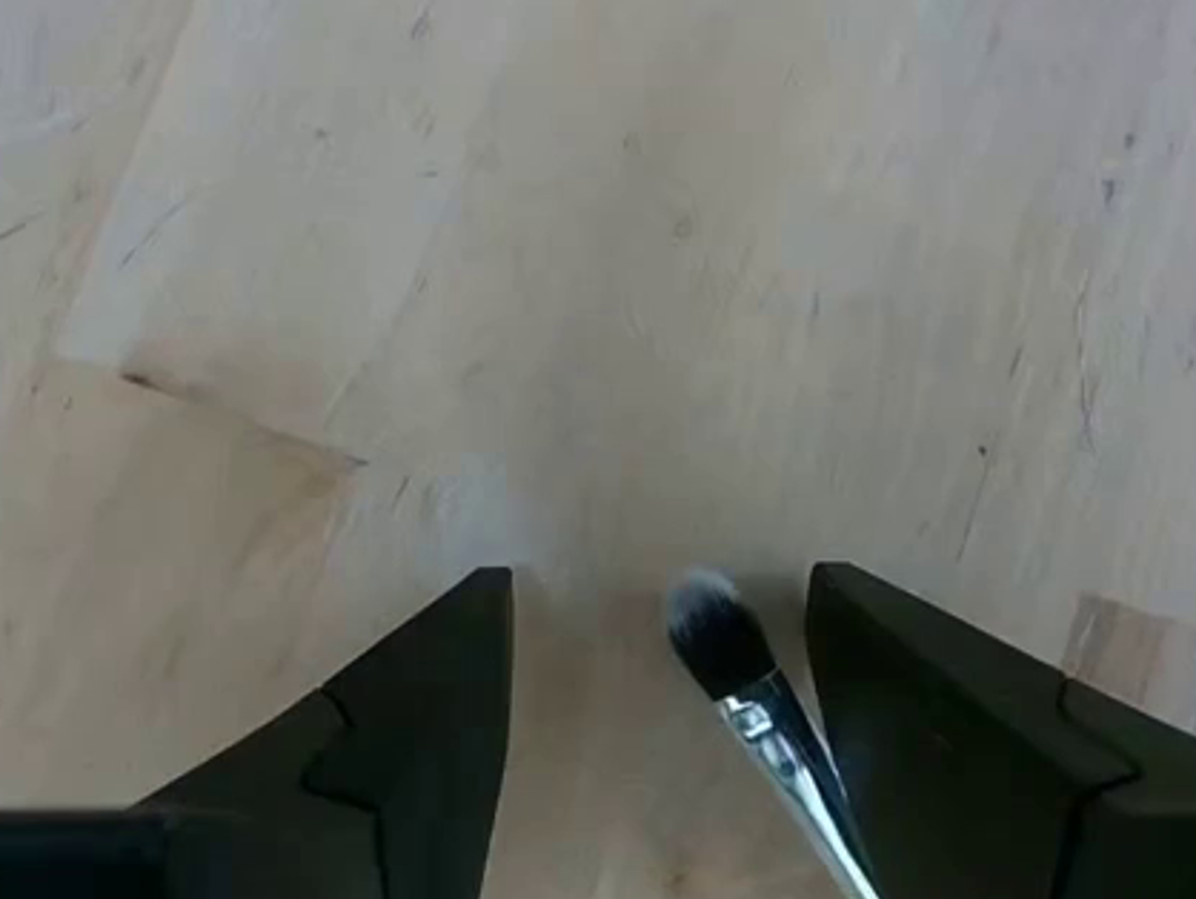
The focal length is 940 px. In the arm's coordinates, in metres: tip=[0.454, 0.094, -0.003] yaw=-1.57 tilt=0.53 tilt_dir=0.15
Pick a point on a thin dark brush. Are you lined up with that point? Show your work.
Thin dark brush: pixel (716, 634)
Going straight down, the gripper lands at: (686, 615)
Gap right in the picture: about 0.003 m
Gap up in the picture: about -0.002 m
Picture right, in the arm's axes = (cos(yaw), sin(yaw)) = (cos(-1.57), sin(-1.57)) = (0.001, -1.000)
Picture up, in the arm's axes = (-sin(yaw), cos(yaw)) = (1.000, 0.001)
Move = gap right * picture right + gap up * picture up = 0.003 * (0.001, -1.000) + (-0.002) * (1.000, 0.001) = (-0.002, -0.003) m
Goal = tip + move = (0.454, 0.094) + (-0.002, -0.003) = (0.452, 0.091) m
Length of the move = sqrt((-0.002)^2 + (-0.003)^2) = 0.004 m
Lined up (within 0.02 m)? 0.004 < 0.02, so yes
